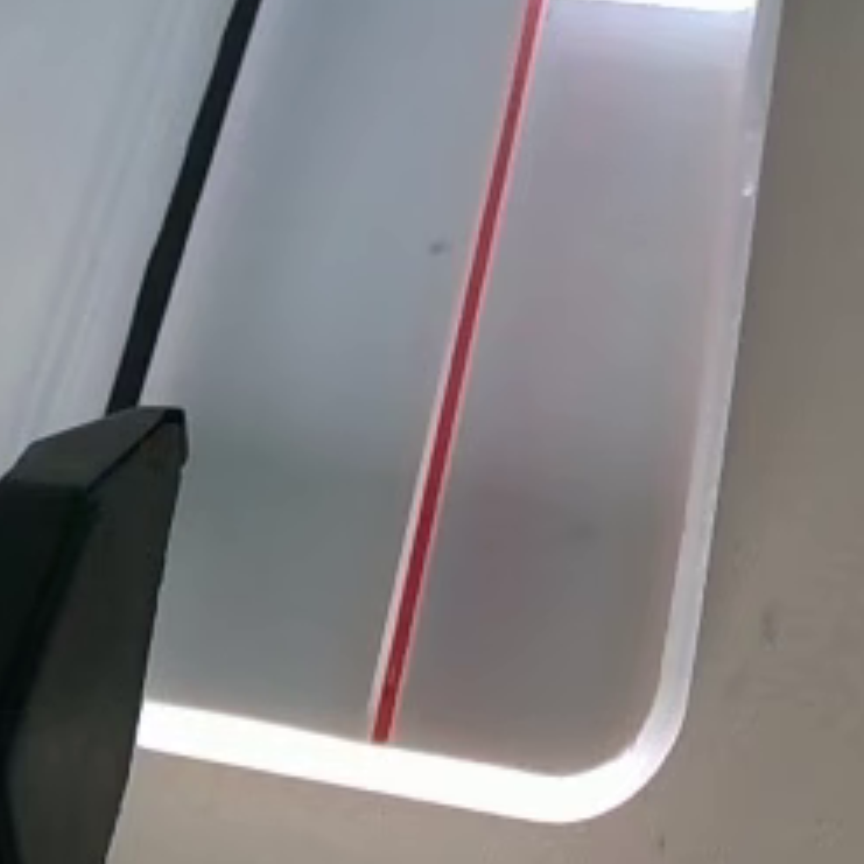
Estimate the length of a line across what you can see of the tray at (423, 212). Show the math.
Physical span ~ 8.7 cm
Opposite edges: (209, 181), (745, 259)
Span in pixels = sqrt((745 - 209)**2 + (259 - 181)**2) = 542 px
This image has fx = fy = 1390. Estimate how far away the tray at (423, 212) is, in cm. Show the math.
Depth = focal length * physical span / span in pixels = 1390 * 8.7 / 542 = 22.3 cm
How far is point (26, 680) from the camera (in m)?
0.086
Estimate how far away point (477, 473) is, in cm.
20.1
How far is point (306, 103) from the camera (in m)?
0.230
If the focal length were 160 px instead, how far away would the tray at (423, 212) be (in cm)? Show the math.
Depth = focal length * physical span / span in pixels = 160 * 8.7 / 542 = 2.6 cm
